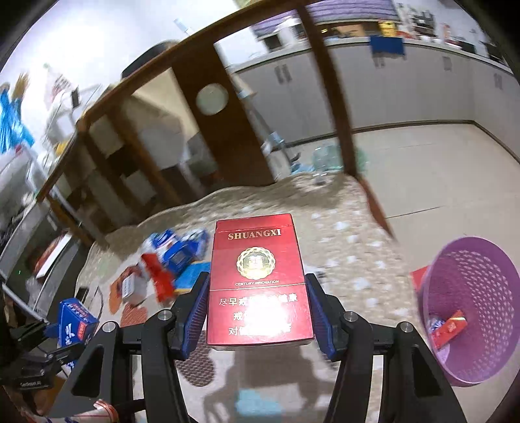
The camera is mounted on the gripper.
I'm about to grab the red cigarette pack at 259,301. How wide is it? Report lengths in cm.
Answer:
around 5.2 centimetres
Quick one: depth of the red cigarette pack at 259,301? Report lengths in cm.
Answer:
around 9.8 centimetres
